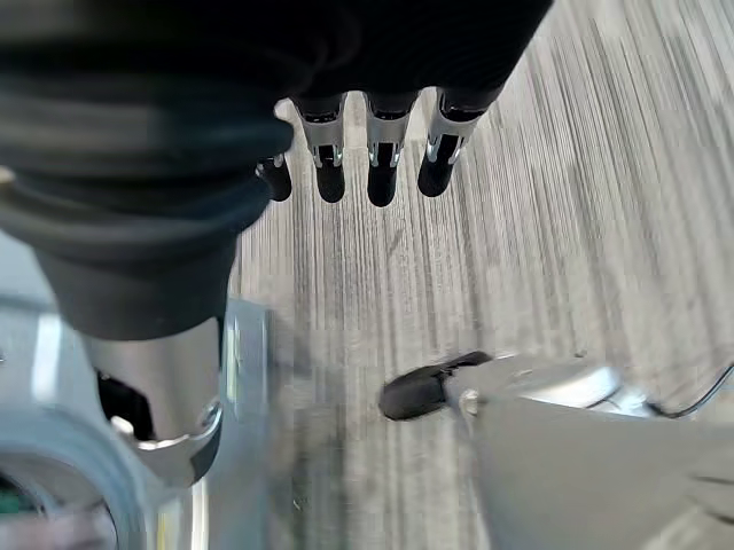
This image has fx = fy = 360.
- Point [598, 140] or point [669, 470], farther from camera? Reply in plain English.
- Point [598, 140] is further.
- From the viewpoint of this shot, is point [317, 413] under 120 cm away?
- Yes
- distance from camera to point [202, 245]? Roughly is fine. Reply in plain English.
- Roughly 6 cm from the viewpoint.
- From where this photo was taken, how far away is point [69, 222]? Roughly is fine. Reply in plain English.
- Close to 5 cm.
